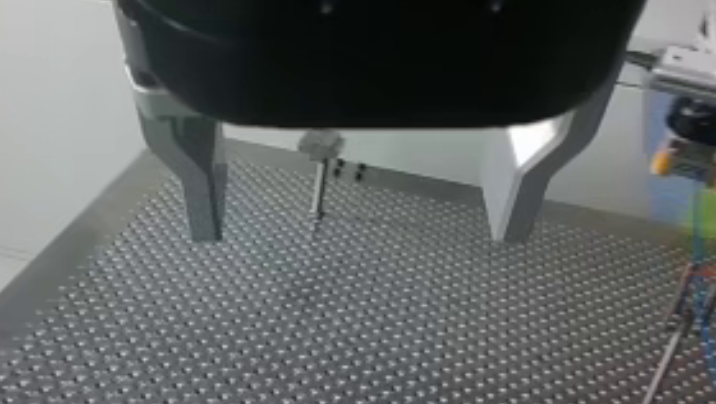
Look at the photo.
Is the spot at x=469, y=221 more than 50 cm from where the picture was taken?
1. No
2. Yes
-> 2. Yes
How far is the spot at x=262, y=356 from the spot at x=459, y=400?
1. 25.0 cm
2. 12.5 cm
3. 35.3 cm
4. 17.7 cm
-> 4. 17.7 cm
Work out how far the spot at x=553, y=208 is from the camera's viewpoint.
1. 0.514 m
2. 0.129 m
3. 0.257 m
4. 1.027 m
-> 4. 1.027 m
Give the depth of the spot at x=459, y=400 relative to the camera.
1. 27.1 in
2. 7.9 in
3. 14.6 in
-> 1. 27.1 in
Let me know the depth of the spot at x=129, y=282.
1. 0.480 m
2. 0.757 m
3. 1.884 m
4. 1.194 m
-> 2. 0.757 m
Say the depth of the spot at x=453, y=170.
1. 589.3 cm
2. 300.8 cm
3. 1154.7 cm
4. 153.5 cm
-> 4. 153.5 cm
